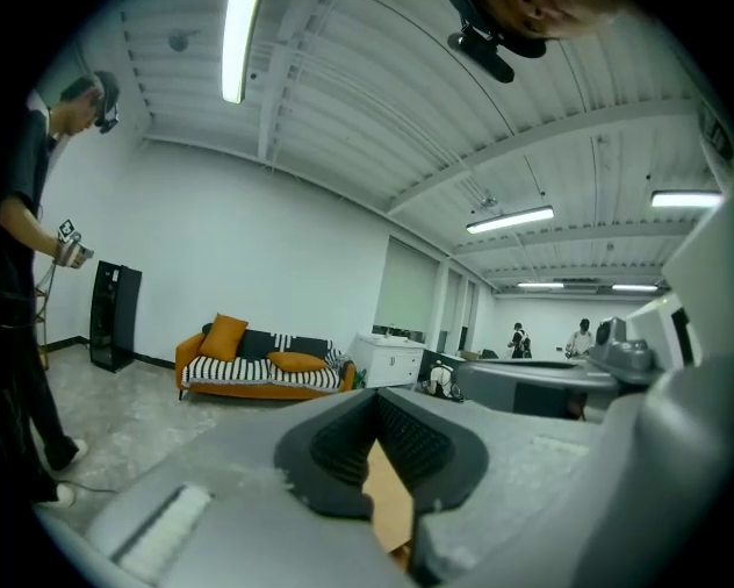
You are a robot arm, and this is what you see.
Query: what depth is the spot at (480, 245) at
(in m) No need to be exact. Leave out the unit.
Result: 2.9
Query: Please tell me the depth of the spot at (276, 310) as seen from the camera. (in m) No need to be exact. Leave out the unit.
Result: 1.9
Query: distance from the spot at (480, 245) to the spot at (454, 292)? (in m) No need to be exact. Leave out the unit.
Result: 1.3
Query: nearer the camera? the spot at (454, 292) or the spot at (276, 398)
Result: spot at (276, 398)
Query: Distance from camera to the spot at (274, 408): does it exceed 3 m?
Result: no
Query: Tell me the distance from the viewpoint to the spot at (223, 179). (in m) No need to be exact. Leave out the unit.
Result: 1.6
